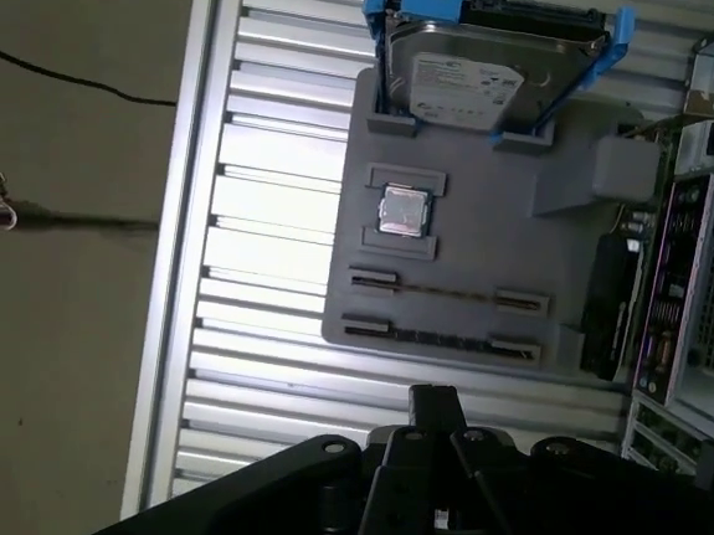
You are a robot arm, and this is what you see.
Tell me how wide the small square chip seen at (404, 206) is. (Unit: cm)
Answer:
3.6 centimeters
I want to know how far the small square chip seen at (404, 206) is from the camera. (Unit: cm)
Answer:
35.1 centimeters
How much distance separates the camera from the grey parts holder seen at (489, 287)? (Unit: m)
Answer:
0.365 meters
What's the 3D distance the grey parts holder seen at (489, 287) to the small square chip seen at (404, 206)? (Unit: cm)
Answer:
8.7 centimeters
